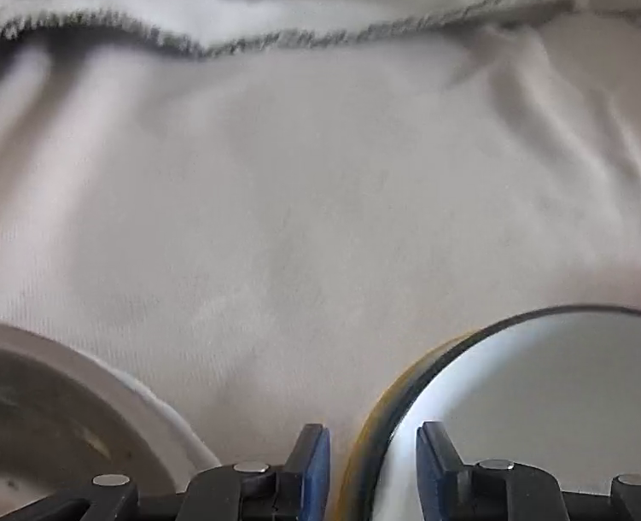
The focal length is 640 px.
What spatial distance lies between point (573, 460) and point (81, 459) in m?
0.149

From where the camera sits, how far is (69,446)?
176 mm

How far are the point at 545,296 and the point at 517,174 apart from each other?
91 mm

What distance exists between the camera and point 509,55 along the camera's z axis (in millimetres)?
436

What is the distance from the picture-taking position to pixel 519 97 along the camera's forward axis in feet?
1.329

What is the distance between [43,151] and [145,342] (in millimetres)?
121

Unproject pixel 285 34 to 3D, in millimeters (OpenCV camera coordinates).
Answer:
(-25, -149, 405)

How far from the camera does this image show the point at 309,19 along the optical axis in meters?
0.427

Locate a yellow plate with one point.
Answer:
(367,453)

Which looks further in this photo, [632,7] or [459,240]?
[632,7]

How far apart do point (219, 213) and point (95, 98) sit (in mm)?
106

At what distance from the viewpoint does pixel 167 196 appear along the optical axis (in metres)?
0.300

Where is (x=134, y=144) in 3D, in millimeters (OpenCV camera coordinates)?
(-97, -60, 319)

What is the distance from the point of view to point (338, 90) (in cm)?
38.1

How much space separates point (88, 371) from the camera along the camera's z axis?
172 mm

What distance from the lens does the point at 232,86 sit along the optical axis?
1.195ft

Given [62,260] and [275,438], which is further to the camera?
[62,260]
